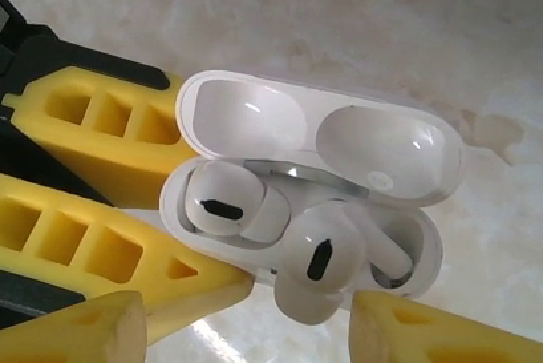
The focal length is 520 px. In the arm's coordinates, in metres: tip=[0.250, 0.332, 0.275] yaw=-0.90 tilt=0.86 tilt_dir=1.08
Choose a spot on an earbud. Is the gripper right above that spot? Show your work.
Earbud: pixel (227, 200)
Spot straight below the gripper: (281, 312)
Error right in the image: about -0.008 m
Error up in the image: about 0.023 m
Image right, in the arm's axes = (cos(yaw), sin(yaw)) = (cos(-0.90), sin(-0.90)) = (0.622, -0.783)
Image up, in the arm's axes = (-sin(yaw), cos(yaw)) = (0.783, 0.622)
Move = error right * image right + error up * image up = -0.008 * (0.622, -0.783) + 0.023 * (0.783, 0.622) = (0.013, 0.021) m
Target = tip + move = (0.250, 0.332) + (0.013, 0.021) = (0.263, 0.353) m
Distance to move = sqrt(0.013^2 + 0.021^2) = 0.025 m
Lined up (within 0.02 m)? 0.025 >= 0.02, so no
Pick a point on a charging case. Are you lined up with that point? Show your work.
Charging case: pixel (387, 158)
Spot straight below the gripper: (281, 312)
Error right in the image: about 0.023 m
Error up in the image: about 0.031 m
Image right, in the arm's axes = (cos(yaw), sin(yaw)) = (cos(-0.90), sin(-0.90)) = (0.622, -0.783)
Image up, in the arm's axes = (-sin(yaw), cos(yaw)) = (0.783, 0.622)
Move = error right * image right + error up * image up = 0.023 * (0.622, -0.783) + 0.031 * (0.783, 0.622) = (0.039, 0.001) m
Target = tip + move = (0.250, 0.332) + (0.039, 0.001) = (0.289, 0.333) m
Distance to move = sqrt(0.039^2 + 0.001^2) = 0.039 m
Lined up (within 0.02 m)? 0.039 >= 0.02, so no
